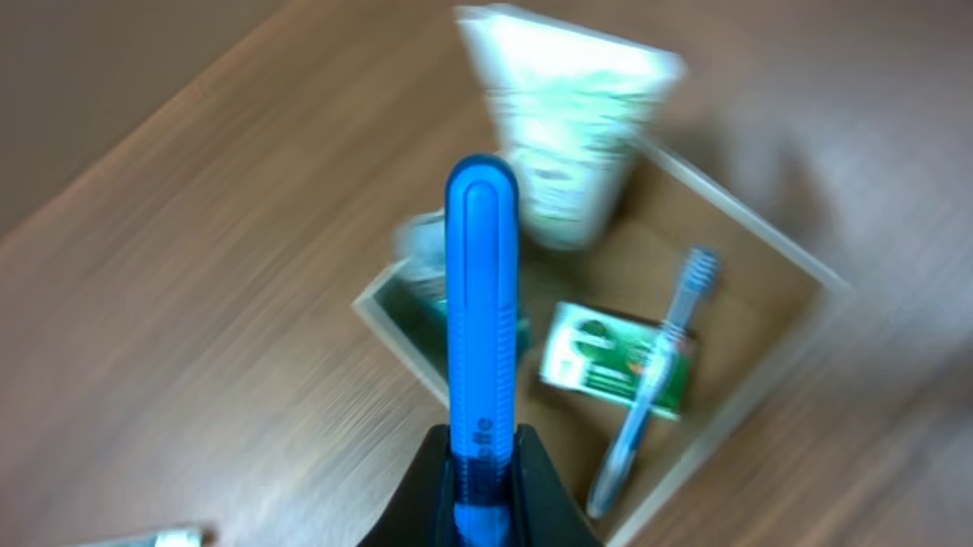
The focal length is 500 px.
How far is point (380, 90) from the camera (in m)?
0.446
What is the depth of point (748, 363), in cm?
33.5
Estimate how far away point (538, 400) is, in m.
0.351
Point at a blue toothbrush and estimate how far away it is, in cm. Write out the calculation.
Position in the image: (697, 278)
Edge pixels: (598, 517), (708, 251)
Size in pixels = √((708 − 598)² + (517 − 251)²) = 288 px
Actual size ≈ 18.5 cm
Depth = focal length × actual size ÷ size in pixels = 500 × 18.5 ÷ 288 = 32.1 cm
